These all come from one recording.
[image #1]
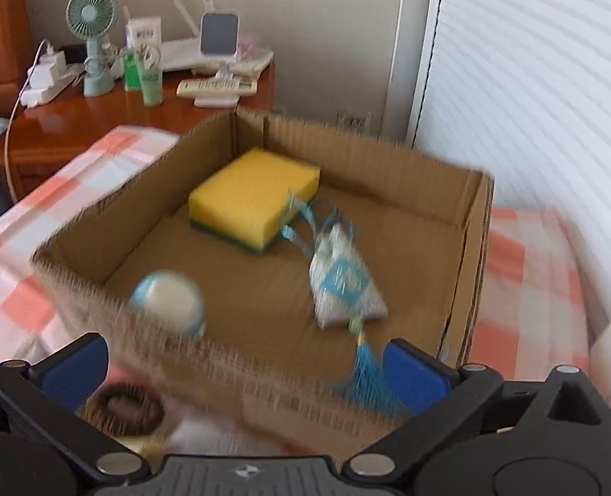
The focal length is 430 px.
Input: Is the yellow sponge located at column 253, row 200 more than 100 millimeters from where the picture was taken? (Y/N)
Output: Y.
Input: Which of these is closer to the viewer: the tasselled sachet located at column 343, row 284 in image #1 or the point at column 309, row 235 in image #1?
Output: The tasselled sachet located at column 343, row 284 in image #1.
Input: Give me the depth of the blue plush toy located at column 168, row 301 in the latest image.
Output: 230 millimeters.
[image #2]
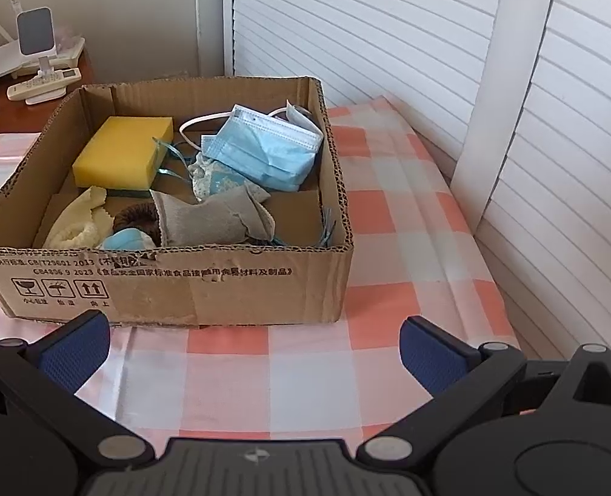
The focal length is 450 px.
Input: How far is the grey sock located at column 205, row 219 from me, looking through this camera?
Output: 305 millimeters.
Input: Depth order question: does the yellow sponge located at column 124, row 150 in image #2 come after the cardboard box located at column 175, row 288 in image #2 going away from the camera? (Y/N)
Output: Y.
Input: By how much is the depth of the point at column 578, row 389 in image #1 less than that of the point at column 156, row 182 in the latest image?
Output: 293 millimeters.
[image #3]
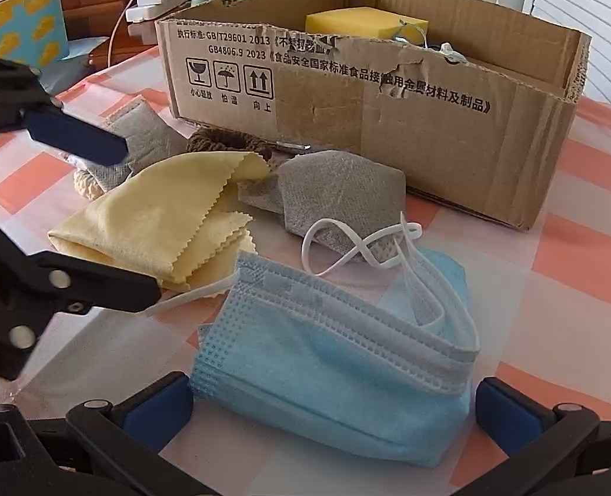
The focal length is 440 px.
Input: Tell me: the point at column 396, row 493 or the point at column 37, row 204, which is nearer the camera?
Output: The point at column 396, row 493.
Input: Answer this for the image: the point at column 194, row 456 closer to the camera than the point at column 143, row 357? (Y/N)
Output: Y.
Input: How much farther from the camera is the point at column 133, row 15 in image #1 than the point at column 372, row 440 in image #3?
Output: 669 millimeters.
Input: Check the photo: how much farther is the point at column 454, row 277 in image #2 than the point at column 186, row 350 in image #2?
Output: 58 millimeters.
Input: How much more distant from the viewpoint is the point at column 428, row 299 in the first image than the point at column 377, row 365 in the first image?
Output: 49 millimeters.
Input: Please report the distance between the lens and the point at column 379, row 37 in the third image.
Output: 302 millimeters.
